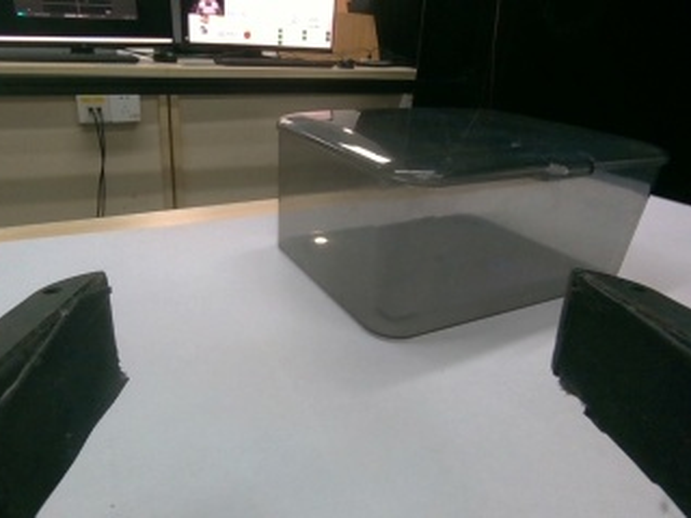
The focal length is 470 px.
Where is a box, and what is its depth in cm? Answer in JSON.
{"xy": [461, 212], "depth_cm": 25.1}
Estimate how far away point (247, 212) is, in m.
0.47
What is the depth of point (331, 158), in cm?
28.5
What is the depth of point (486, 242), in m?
0.27
